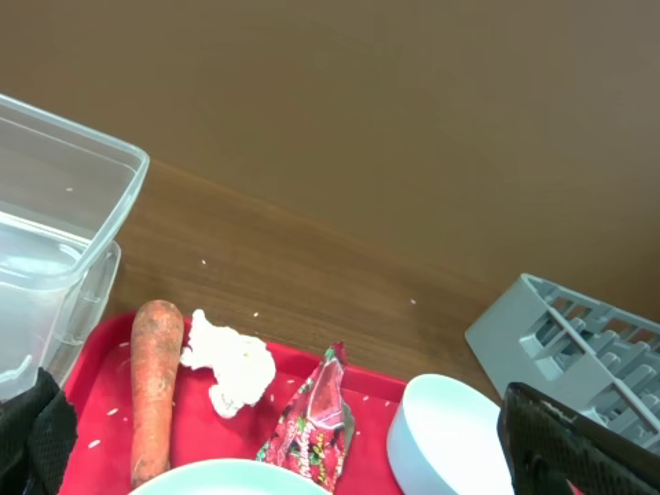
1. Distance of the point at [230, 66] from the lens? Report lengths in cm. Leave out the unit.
51.8
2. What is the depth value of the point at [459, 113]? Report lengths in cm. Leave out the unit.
58.9
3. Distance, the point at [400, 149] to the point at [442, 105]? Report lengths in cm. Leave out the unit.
7.3
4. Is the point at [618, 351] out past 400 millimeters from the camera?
yep
